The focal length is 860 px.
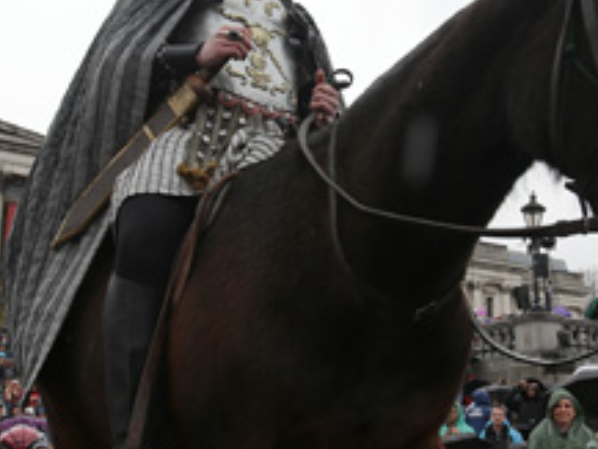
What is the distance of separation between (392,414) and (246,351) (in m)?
0.47

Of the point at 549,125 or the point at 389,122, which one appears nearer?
the point at 549,125

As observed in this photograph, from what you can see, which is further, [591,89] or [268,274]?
[268,274]

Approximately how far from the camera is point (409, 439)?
2.48 meters

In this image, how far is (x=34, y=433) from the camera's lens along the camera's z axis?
12.7 metres

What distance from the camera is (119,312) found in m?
3.08

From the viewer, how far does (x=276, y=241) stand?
108 inches

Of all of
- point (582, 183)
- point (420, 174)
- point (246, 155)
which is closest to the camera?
point (582, 183)

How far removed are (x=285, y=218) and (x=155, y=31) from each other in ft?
4.47

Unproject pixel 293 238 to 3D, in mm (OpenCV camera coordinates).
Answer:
(-11, 47, 2706)

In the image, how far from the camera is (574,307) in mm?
76991

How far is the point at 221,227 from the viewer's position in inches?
120

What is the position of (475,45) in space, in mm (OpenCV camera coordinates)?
(493, -491, 2422)

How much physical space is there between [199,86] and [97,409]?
4.42 ft

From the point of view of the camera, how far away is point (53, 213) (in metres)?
4.13

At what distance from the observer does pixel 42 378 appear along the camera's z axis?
13.0ft

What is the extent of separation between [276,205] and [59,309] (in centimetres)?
120

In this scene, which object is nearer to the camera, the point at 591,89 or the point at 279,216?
the point at 591,89

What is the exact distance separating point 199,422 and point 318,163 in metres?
0.91

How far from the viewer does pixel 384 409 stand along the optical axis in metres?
2.43

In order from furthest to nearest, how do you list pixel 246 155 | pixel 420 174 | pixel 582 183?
1. pixel 246 155
2. pixel 420 174
3. pixel 582 183

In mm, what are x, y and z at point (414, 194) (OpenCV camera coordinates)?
(332, -83, 2455)

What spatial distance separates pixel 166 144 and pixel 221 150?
0.68 ft
